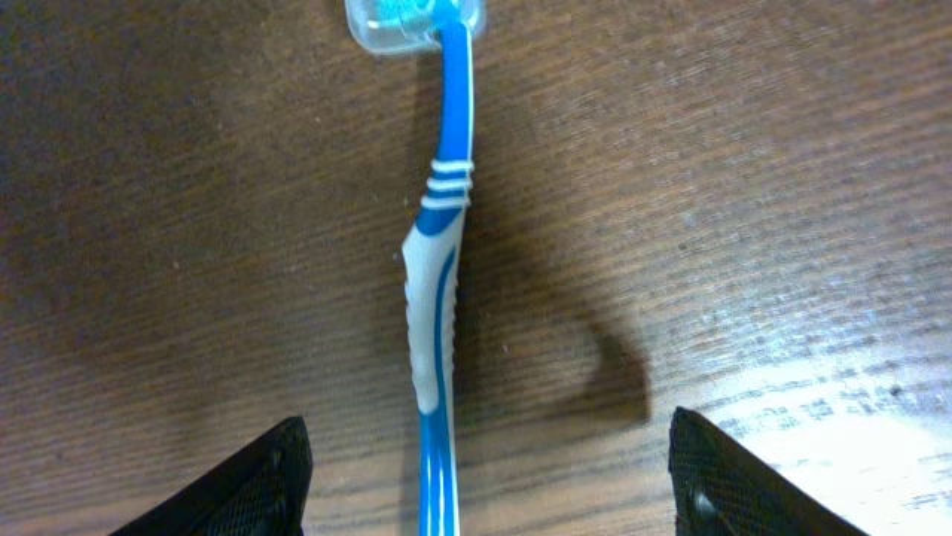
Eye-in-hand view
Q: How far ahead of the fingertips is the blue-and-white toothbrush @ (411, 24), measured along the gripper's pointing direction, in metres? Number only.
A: 0.035
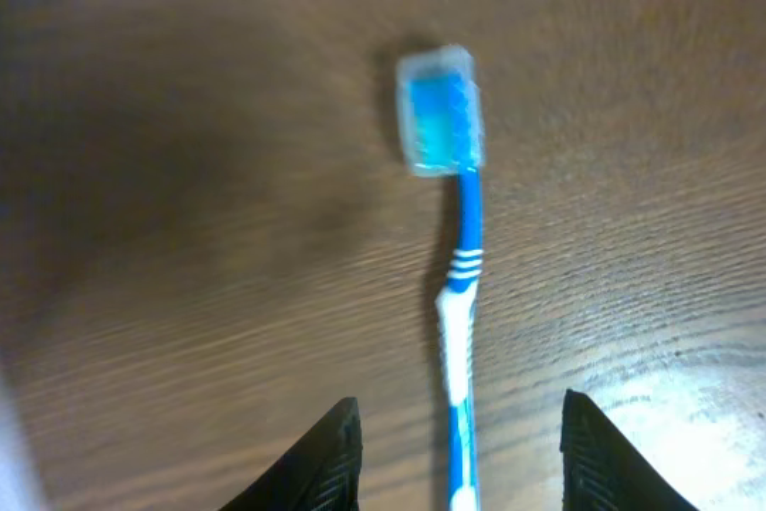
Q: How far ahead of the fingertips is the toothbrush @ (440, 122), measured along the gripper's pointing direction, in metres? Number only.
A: 0.077
